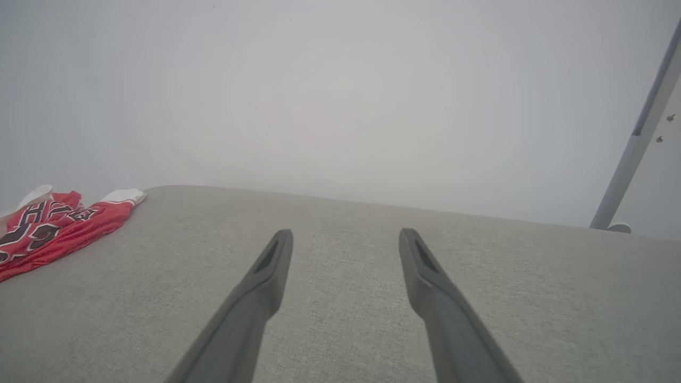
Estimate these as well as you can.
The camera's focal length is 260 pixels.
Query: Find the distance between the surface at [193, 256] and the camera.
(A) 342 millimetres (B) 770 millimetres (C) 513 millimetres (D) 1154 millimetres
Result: A
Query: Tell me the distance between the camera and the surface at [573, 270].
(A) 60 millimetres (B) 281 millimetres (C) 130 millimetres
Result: B
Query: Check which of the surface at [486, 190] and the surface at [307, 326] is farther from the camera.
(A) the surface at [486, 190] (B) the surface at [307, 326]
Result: A
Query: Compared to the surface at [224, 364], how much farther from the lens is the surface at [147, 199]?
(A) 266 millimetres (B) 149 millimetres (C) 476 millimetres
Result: C
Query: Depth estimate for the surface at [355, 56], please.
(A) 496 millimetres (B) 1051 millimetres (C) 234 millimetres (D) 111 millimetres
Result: A
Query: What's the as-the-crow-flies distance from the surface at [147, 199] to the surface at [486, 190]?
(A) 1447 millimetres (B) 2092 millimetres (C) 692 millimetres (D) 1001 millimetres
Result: C
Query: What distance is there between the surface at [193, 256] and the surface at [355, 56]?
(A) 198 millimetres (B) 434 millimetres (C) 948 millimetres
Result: B
